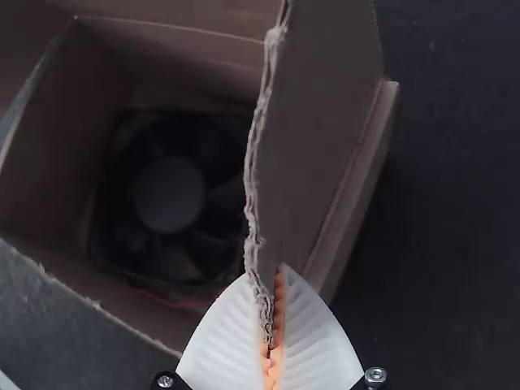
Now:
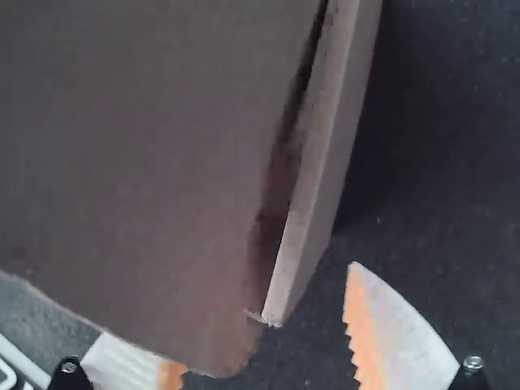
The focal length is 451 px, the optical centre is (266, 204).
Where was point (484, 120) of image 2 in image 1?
[459, 261]
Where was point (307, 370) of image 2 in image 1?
out of view
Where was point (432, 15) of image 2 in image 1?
[422, 178]
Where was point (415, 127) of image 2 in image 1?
[404, 271]
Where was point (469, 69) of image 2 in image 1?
[449, 221]
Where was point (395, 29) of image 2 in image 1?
[392, 192]
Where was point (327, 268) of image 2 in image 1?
hidden
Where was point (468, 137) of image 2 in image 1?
[445, 275]
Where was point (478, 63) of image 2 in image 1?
[457, 216]
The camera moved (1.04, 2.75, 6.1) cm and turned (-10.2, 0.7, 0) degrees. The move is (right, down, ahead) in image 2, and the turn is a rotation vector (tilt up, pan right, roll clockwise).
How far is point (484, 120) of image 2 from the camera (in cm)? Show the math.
Match in image 1: (459, 261)
Lens distortion: too large to triangulate
Depth ~ 17.1 cm
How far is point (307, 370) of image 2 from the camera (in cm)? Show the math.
Match in image 1: out of view, so can't triangulate
Depth ~ 22.6 cm
